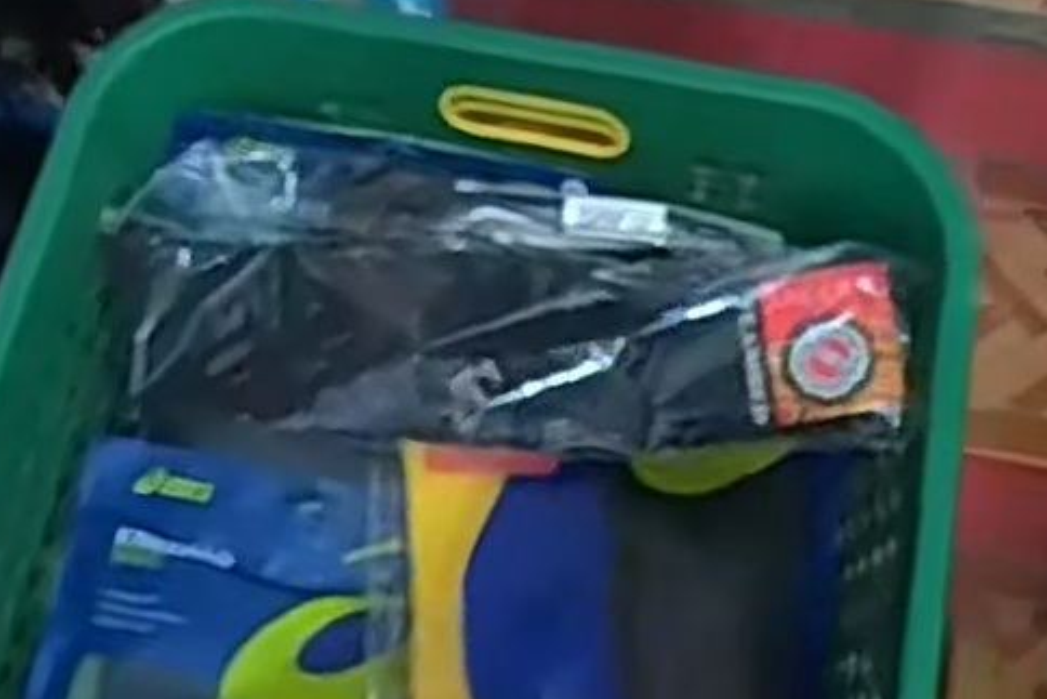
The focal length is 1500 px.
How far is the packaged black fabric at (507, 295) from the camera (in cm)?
72.6
